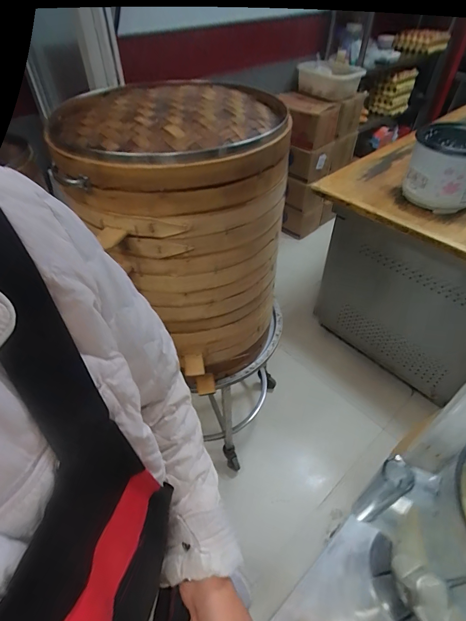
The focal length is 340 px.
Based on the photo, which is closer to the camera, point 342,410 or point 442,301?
point 442,301

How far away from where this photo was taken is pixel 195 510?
0.36m

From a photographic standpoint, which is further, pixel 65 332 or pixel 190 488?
pixel 190 488

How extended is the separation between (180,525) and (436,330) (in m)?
1.38

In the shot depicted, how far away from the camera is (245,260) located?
76.6 cm

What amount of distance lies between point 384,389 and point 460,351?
15.02 inches

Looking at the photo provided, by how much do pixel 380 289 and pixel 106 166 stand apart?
49.91 inches

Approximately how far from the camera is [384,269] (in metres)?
1.42

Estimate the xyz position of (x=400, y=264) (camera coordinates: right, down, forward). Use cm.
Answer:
(64.8, -17.9, 133.4)

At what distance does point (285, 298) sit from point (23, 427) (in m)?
2.00

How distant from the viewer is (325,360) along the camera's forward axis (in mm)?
1766

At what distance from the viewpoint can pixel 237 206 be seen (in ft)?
2.15

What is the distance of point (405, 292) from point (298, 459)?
86.8 centimetres

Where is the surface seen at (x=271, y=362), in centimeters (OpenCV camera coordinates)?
(19.6, 26.4, 175.4)

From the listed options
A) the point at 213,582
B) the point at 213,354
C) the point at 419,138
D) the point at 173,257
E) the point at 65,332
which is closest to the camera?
the point at 65,332

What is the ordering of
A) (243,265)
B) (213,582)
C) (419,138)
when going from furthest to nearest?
(419,138)
(243,265)
(213,582)

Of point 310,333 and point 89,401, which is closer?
point 89,401

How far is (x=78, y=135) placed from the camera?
0.66m

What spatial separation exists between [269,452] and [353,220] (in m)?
1.10

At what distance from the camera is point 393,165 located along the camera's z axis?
147.7 cm

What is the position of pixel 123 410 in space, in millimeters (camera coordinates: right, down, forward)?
(-71, 65, 225)

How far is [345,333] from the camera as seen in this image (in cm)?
179.9

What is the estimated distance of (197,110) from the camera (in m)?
0.67
